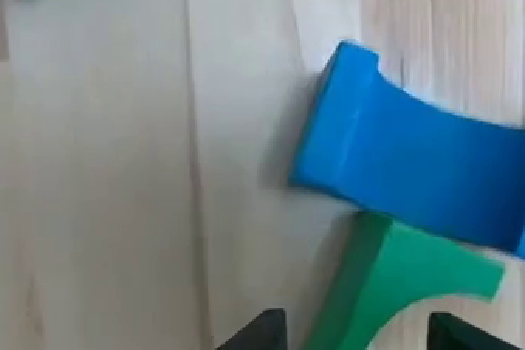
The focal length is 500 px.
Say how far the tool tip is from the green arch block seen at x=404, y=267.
1.6cm
